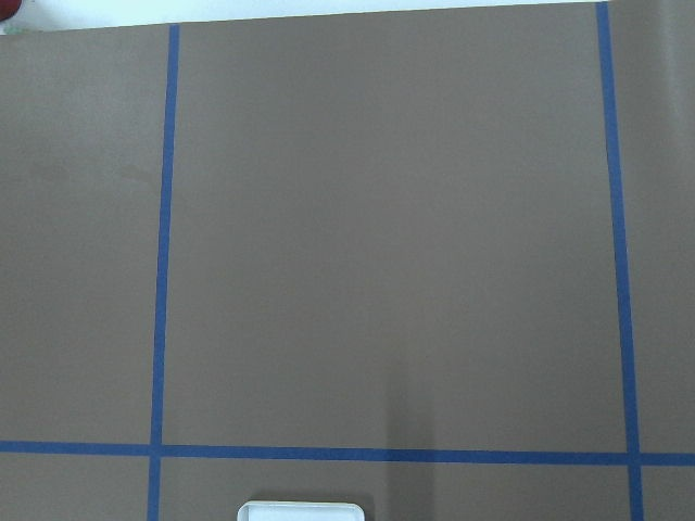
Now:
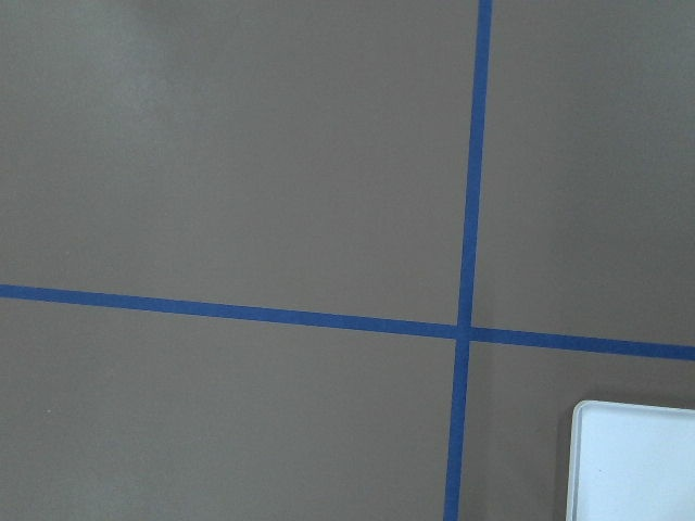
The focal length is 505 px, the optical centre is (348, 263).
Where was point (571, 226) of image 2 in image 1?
[239, 351]
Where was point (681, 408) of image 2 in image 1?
[331, 502]
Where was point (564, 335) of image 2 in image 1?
[236, 446]
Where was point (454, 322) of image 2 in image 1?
[147, 442]
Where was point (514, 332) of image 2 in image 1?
[195, 446]
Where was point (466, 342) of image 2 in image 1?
[158, 458]
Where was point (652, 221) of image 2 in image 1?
[303, 343]
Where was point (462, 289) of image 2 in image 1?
[153, 412]
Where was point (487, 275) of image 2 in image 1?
[172, 399]
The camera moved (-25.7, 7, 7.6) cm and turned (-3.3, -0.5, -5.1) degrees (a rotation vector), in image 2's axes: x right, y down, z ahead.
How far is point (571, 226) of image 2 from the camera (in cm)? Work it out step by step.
Same point in image 1: (239, 351)
Lens distortion: small
With the camera's turn undone = (239, 351) rotated by (3.3, 0.5, 5.1) degrees = (238, 311)
Parallax in x = 238 − 571 = -333 px
Pixels from centre = 238 − 348 = -110 px
Depth = (focal length × move right − pixels from centre × move ahead) ÷ parallax = (505 × (-25.7) − (-110) × 7.6) ÷ (-333) = (-12978.5 − (-836)) ÷ (-333) = -12142.5 ÷ (-333) = 36.5 cm
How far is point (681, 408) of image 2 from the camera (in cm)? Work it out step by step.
Same point in image 1: (331, 502)
Lens distortion: small
With the camera's turn undone = (331, 502) rotated by (3.3, 0.5, 5.1) degrees = (316, 465)
Parallax in x = 316 − 681 = -365 px
Pixels from centre = 316 − 348 = -32 px
Depth = (focal length × move right − pixels from centre × move ahead) ÷ parallax = (505 × (-25.7) − (-32) × 7.6) ÷ (-365) = (-12978.5 − (-243.2)) ÷ (-365) = -12735.3 ÷ (-365) = 34.9 cm
